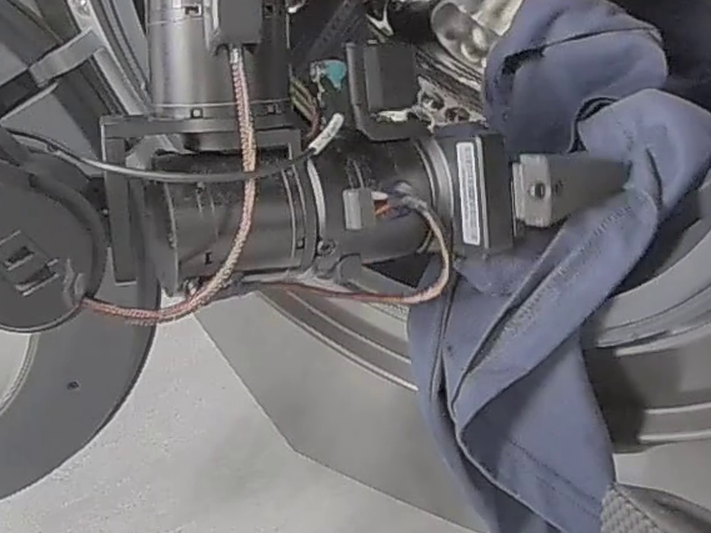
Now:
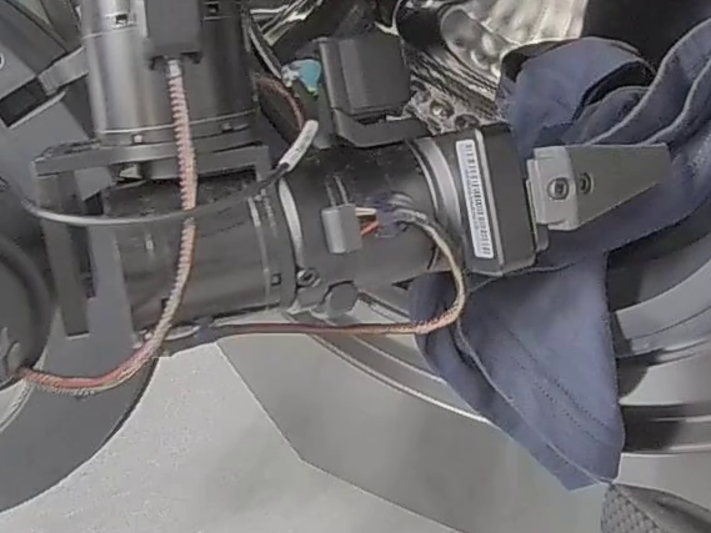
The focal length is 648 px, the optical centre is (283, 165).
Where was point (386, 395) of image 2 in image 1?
[377, 386]
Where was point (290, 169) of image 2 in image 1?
moved
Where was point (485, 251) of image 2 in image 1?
[472, 238]
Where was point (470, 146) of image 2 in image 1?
moved
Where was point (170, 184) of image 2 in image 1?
moved
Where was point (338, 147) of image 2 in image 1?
moved
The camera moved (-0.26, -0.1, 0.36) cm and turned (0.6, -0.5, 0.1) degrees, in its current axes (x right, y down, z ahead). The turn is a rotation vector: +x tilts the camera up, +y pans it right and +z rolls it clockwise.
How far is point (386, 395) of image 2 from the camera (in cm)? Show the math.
Same point in image 1: (377, 386)
Lens distortion: too large to triangulate
Depth by eye: about 42.2 cm
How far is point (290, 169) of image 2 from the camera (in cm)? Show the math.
Same point in image 1: it moved, so can't triangulate
Depth by eye: about 22.1 cm
